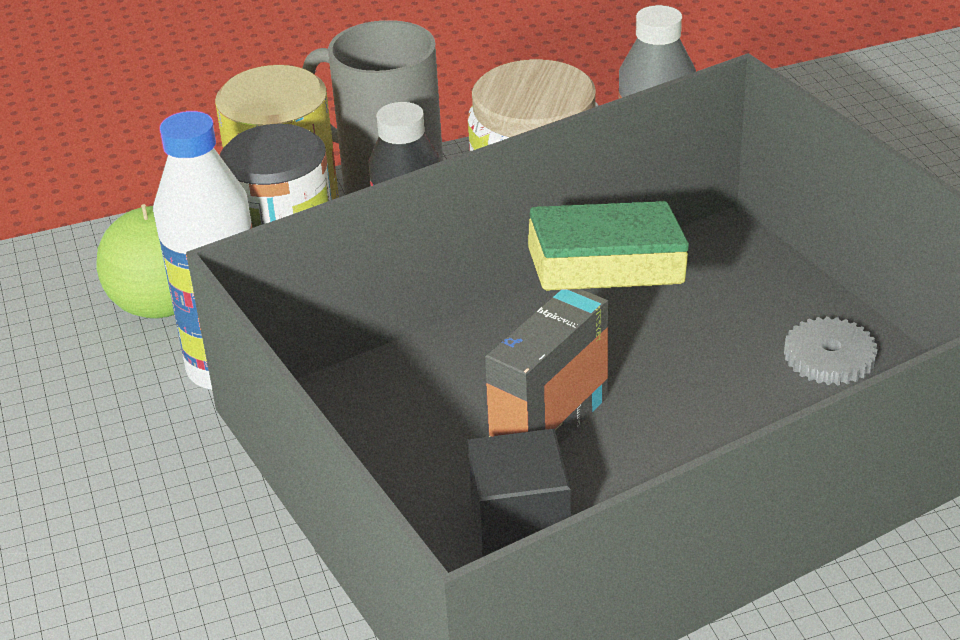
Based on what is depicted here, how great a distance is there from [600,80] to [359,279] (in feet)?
5.32

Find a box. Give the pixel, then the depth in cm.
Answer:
(550, 367), 91.6 cm

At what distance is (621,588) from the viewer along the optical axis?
31.29 inches

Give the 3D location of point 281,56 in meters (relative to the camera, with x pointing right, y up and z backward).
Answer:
(-0.324, 0.430, -2.666)

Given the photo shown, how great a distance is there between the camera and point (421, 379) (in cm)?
101.3

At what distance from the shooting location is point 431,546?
90.1 centimetres

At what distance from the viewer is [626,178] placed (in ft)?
3.53

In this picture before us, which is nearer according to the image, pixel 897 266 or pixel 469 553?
pixel 469 553

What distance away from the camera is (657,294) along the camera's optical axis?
1.07 m

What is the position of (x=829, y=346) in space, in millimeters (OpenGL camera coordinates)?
(218, -16, -1017)

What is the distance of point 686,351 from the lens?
1.02 meters

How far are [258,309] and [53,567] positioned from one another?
190 millimetres

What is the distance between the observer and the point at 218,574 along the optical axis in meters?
0.90

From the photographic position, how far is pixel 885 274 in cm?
102.4

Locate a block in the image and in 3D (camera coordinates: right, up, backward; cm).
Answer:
(517, 486), at (2.0, -8.8, -86.6)

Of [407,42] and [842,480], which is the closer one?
[842,480]

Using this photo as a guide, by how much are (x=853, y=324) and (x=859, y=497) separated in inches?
7.33

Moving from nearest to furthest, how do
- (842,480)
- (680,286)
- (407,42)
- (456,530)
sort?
(842,480)
(456,530)
(680,286)
(407,42)

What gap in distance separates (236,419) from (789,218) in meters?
0.40
